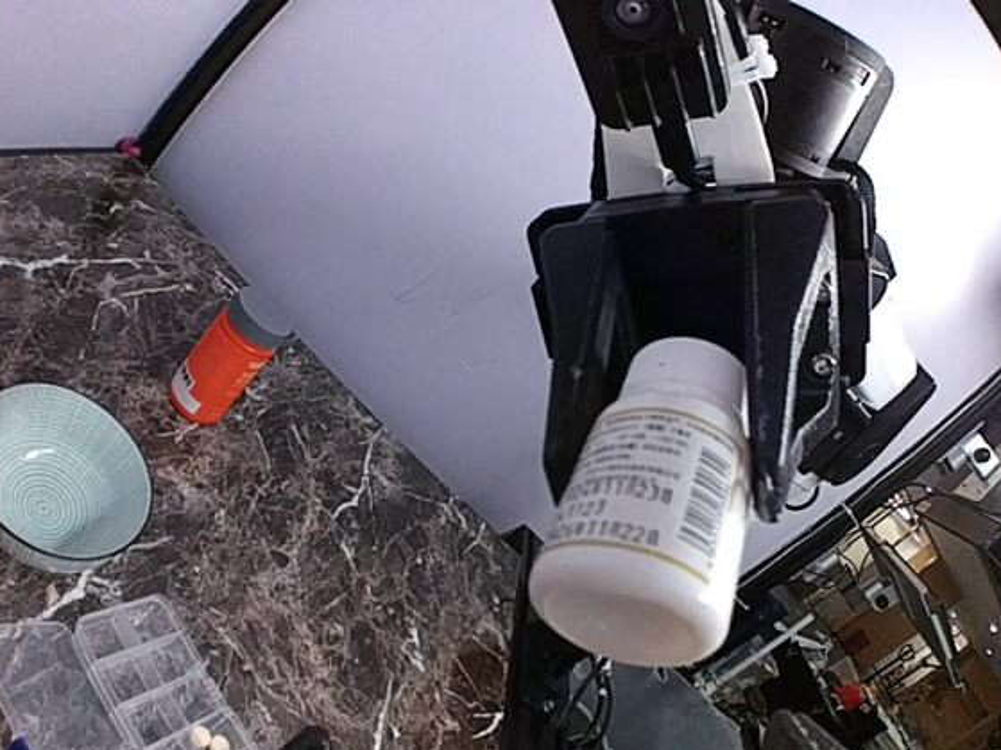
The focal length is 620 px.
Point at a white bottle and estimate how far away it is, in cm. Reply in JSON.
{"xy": [636, 571], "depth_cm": 8.6}
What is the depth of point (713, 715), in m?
0.90
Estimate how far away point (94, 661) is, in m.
0.25
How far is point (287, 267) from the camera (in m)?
0.70
